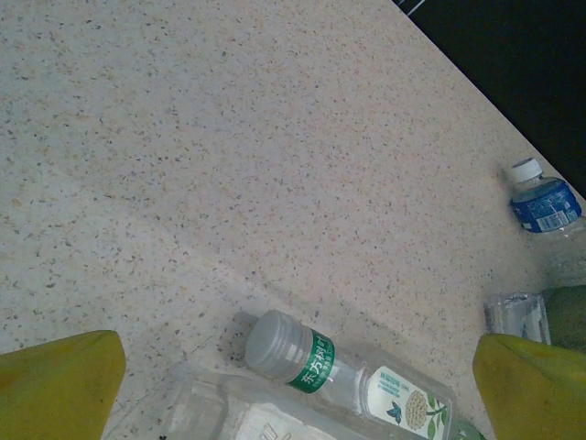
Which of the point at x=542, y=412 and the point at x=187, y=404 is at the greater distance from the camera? the point at x=187, y=404
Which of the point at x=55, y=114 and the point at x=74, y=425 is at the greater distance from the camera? the point at x=55, y=114
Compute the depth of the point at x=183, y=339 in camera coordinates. 9.3 inches
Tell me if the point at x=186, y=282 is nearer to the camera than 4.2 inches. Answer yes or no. no
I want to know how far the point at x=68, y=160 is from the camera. 9.0 inches
